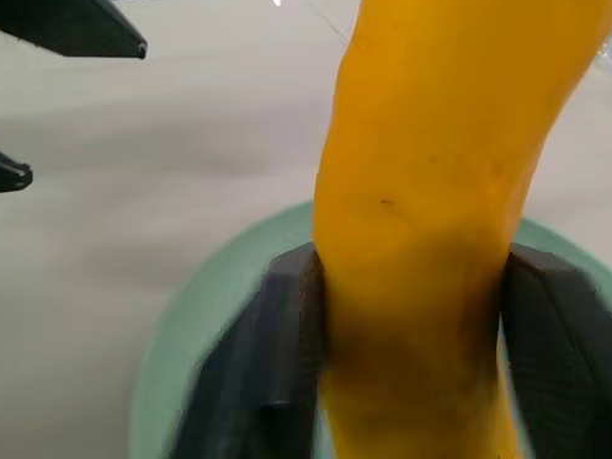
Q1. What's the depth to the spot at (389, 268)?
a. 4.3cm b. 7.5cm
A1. b

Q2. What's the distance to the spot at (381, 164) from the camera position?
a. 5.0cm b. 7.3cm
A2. b

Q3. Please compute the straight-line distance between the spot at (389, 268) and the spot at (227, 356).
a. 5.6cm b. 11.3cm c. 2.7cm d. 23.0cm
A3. c

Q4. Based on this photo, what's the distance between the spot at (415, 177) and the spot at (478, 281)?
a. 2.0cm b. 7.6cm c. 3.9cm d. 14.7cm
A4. a

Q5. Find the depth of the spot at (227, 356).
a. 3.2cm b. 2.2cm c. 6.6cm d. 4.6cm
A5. c

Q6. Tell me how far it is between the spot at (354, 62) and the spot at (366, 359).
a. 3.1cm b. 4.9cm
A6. b

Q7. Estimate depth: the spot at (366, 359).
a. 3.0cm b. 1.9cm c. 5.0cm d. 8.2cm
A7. d

